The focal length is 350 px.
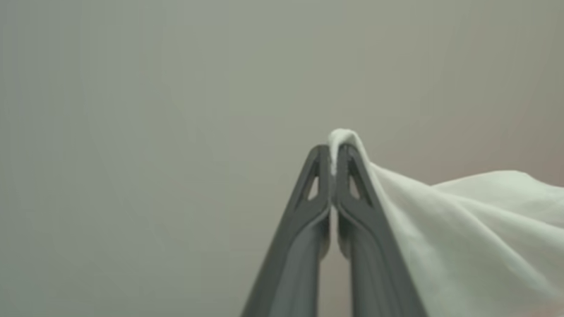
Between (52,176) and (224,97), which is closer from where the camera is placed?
(224,97)

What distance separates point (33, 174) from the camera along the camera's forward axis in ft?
0.960

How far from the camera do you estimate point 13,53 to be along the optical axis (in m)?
0.262

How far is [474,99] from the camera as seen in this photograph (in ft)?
0.832

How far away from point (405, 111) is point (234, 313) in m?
0.233

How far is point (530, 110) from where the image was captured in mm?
253

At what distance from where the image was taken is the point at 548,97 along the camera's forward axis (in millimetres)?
249

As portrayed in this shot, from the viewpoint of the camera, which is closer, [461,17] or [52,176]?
[461,17]

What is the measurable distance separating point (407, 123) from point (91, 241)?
0.280 meters

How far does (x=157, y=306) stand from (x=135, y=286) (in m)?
0.026

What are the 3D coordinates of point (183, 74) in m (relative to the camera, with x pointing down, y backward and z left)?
(-0.063, -0.260, 0.073)

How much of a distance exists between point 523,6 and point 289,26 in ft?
0.581

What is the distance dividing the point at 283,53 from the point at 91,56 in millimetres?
140

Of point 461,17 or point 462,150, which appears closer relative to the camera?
point 461,17

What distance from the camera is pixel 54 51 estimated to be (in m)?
0.260

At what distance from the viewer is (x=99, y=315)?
1.094 ft

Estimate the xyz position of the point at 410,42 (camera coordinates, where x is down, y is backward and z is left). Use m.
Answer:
(-0.087, -0.243, -0.096)

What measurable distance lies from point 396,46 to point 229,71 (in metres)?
0.126

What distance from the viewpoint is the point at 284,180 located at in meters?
0.283

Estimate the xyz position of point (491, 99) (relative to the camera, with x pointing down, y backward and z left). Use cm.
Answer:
(-4.7, -25.3, -16.5)

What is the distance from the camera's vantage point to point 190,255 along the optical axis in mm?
309
